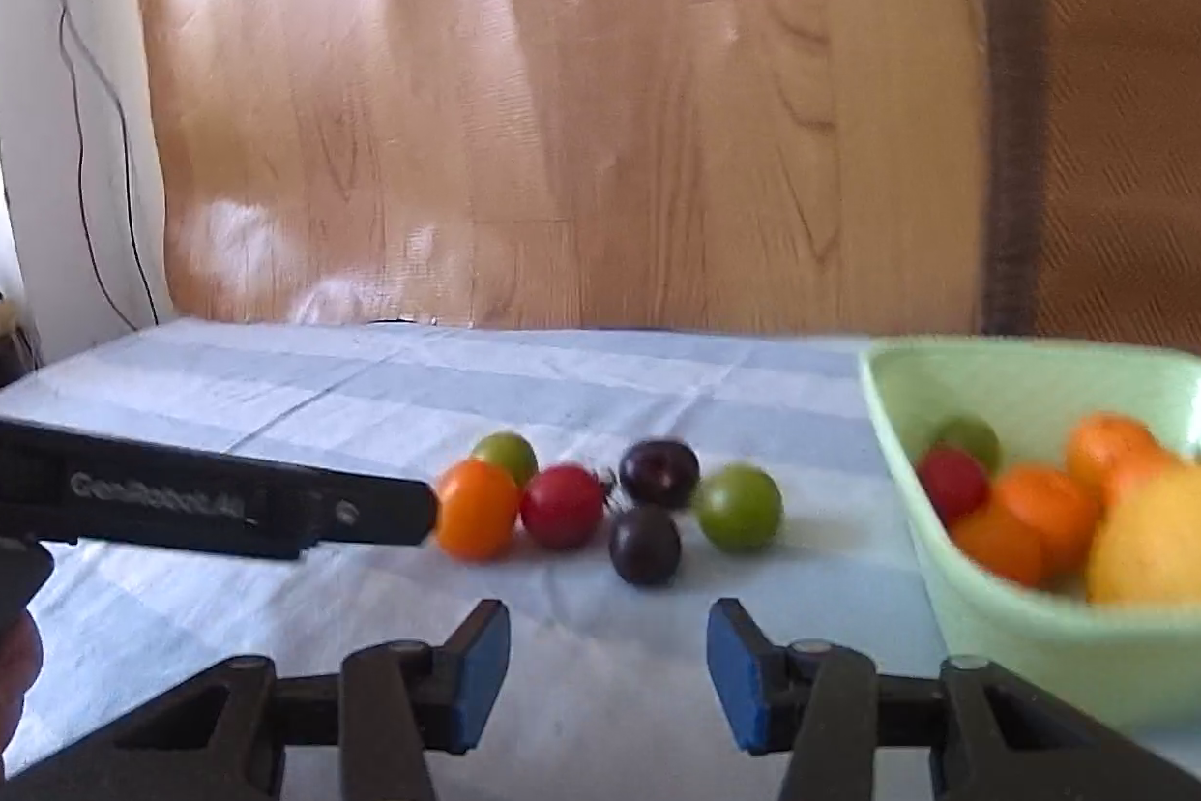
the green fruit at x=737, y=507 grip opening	2.8 centimetres
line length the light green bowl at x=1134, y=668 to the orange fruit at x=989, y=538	6.1 centimetres
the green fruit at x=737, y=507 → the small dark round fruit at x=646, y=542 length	3.2 centimetres
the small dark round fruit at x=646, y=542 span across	2.2 centimetres
